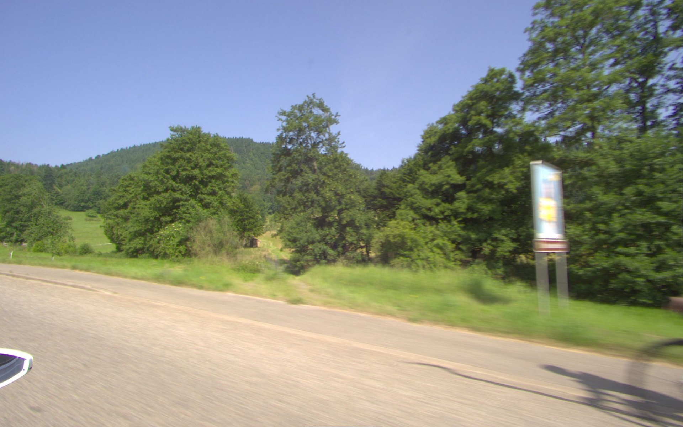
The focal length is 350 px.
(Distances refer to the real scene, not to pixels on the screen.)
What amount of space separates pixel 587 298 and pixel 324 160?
23.1 metres

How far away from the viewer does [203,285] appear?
8.27 meters

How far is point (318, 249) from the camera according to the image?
3055cm

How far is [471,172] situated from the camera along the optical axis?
2828 centimetres

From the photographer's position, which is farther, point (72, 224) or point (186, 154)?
point (72, 224)

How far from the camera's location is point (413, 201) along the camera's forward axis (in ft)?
91.6

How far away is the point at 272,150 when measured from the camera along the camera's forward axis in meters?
36.0

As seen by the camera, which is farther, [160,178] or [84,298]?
[160,178]

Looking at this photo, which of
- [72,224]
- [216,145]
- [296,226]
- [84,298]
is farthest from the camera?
[72,224]

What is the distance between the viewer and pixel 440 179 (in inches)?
1049

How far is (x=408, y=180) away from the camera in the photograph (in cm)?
3174

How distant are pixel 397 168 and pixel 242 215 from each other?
51.0 metres

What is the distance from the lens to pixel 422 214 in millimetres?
27800

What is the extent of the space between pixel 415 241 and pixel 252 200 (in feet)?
190

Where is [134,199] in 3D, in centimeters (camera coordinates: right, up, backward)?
(-3752, 358, -6333)

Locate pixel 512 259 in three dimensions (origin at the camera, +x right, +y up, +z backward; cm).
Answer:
(1348, -298, -2766)

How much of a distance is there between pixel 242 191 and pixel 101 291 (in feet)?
236

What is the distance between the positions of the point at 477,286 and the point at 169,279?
24.6 ft

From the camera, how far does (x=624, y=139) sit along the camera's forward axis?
68.0 feet

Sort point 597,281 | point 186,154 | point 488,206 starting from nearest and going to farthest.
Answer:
point 597,281
point 488,206
point 186,154

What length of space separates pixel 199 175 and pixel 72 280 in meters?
44.8

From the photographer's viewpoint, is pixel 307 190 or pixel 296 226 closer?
pixel 296 226

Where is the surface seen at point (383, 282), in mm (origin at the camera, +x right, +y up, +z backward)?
(997, -1444, -8429)
